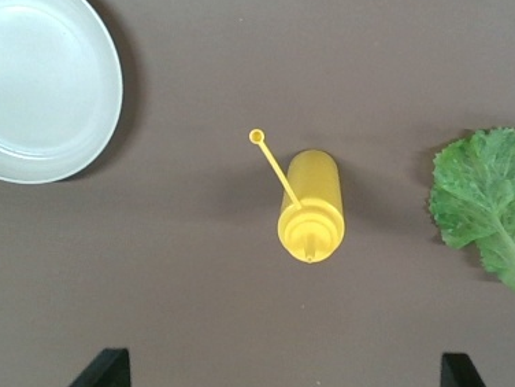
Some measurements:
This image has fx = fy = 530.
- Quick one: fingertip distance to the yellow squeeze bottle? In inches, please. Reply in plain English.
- The distance from the fingertips to the yellow squeeze bottle is 8.1 inches.
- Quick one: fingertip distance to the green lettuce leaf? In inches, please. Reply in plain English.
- The distance from the fingertips to the green lettuce leaf is 14.5 inches.
